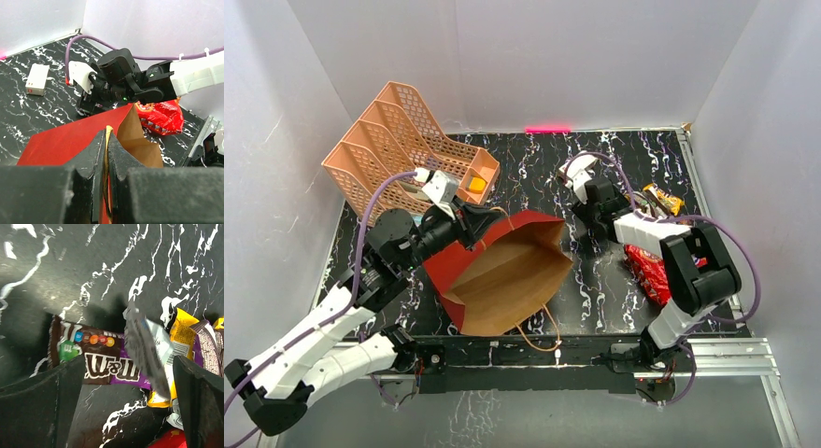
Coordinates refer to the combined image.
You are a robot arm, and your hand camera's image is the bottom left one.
the yellow wrapper near (185, 336) L/R of the jaws ... right
the yellow wrapper near (185, 336) forward offset from fingertips along the tool axis (centimeters) ... 6
